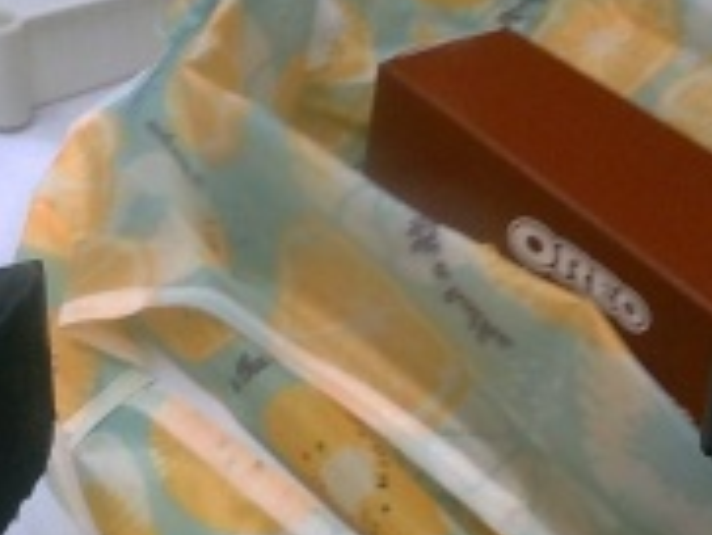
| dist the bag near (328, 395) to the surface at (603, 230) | 6.9 cm |
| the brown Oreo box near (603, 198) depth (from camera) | 19.7 cm |
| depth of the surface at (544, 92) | 23.0 cm |
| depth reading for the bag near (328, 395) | 18.1 cm |
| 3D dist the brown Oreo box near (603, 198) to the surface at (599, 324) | 7.6 cm |
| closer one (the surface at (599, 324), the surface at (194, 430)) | The surface at (599, 324) |
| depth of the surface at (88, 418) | 18.8 cm |
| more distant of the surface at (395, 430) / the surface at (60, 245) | The surface at (60, 245) |
